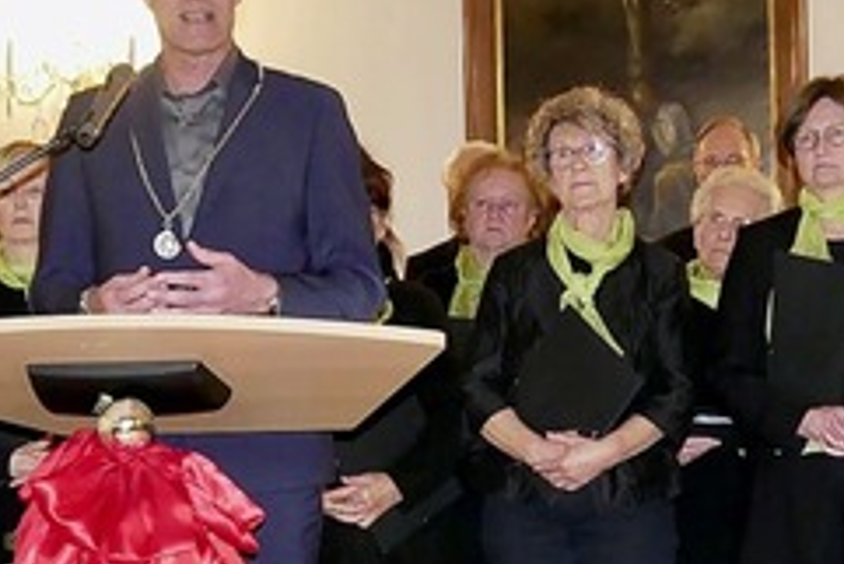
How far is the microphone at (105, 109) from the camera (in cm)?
325.0
